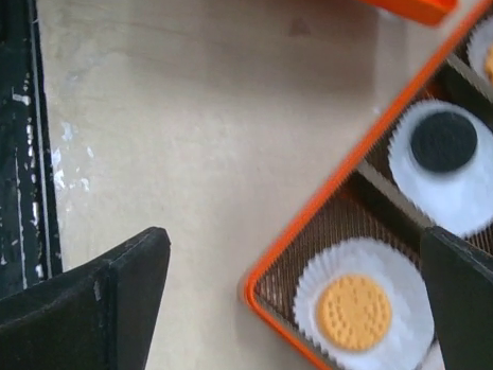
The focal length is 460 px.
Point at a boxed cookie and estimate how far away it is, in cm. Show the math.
Location: (355, 312)
Edges: (327, 286), (381, 340)
Size in the image = √((381 − 327)² + (340 − 286)²) = 76 px
Physical size ≈ 4.9 cm
Depth = focal length × physical size / size in the image = 460 × 4.9 / 76 = 29.7 cm
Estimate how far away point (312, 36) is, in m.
0.344
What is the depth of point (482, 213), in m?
0.318
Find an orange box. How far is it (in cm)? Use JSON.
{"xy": [339, 182], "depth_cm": 26.6}
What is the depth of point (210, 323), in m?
0.288
